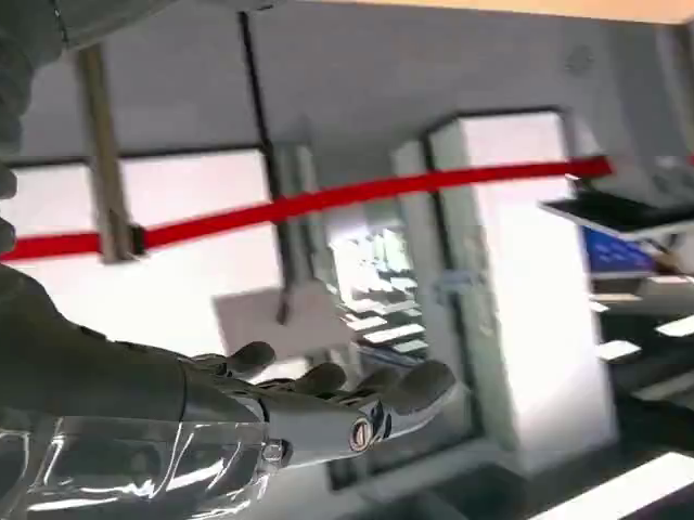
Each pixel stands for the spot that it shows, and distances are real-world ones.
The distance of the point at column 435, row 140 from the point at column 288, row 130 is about 1.3 meters.
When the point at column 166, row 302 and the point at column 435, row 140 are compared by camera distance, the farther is the point at column 435, row 140.
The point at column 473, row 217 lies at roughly 3.5 meters from the camera.
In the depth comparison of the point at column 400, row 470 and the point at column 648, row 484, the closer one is the point at column 648, row 484.
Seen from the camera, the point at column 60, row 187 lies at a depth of 2.9 meters.
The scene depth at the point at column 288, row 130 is 3.1 meters.
